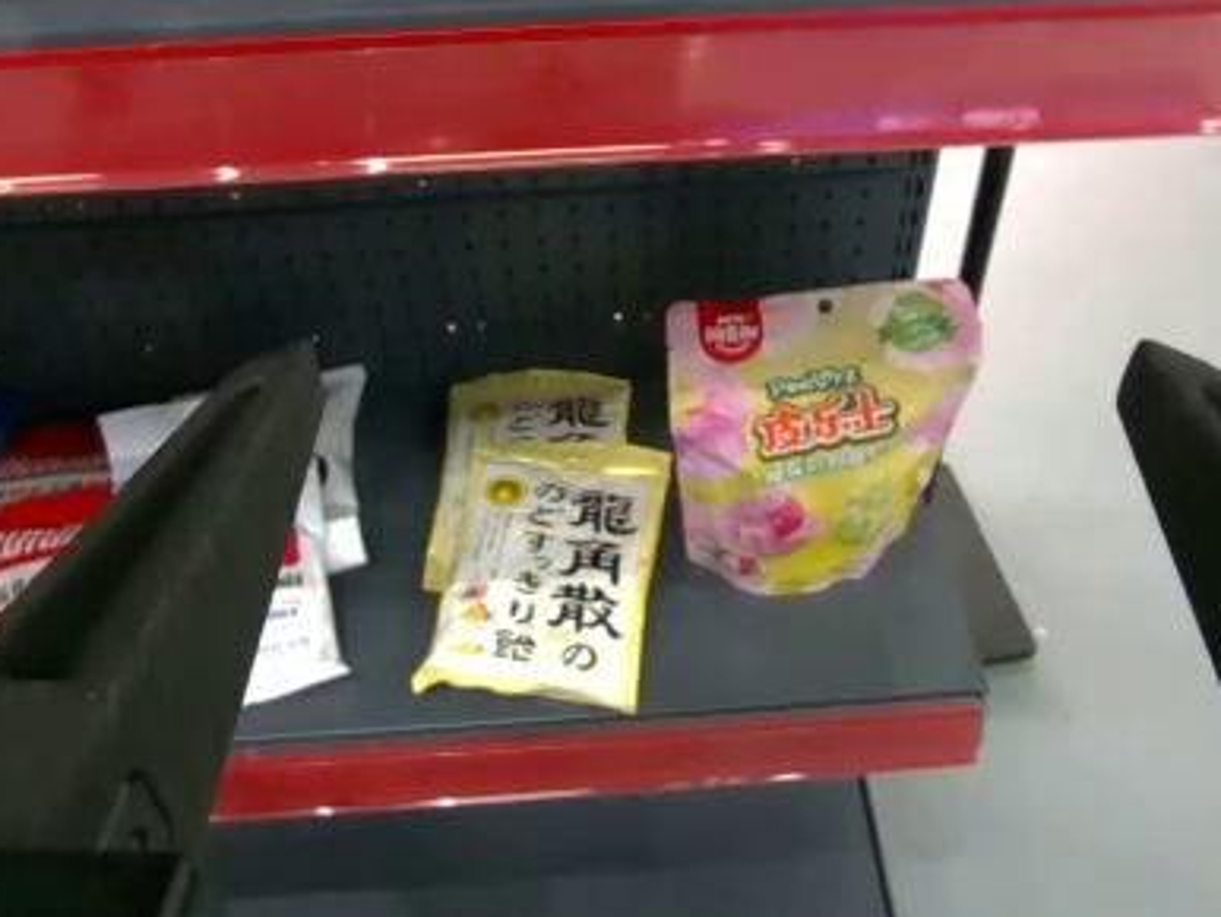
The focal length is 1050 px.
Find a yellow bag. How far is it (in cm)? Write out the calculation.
Position in the image: (545, 602)
Opposite edges: (460, 558), (647, 587)
Size in the image = √((647 - 460)² + (587 - 558)²) = 189 px
Actual size ≈ 11.8 cm
Depth = focal length × actual size / size in the image = 1050 × 11.8 / 189 = 65.6 cm
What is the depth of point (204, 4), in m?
0.309
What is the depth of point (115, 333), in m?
0.748
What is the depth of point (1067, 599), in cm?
125.9
